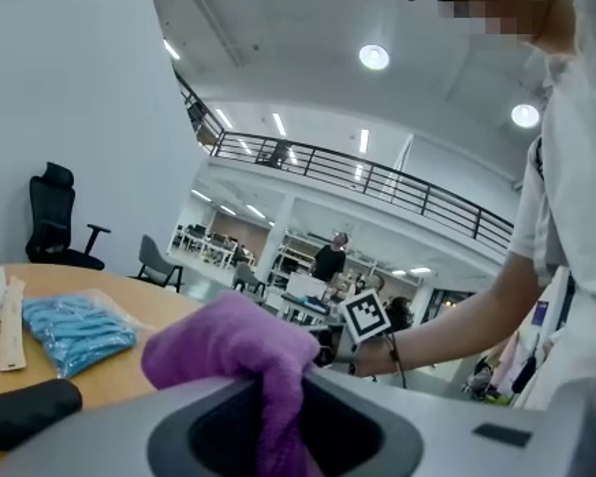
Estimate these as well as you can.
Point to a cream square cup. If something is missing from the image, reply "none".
none

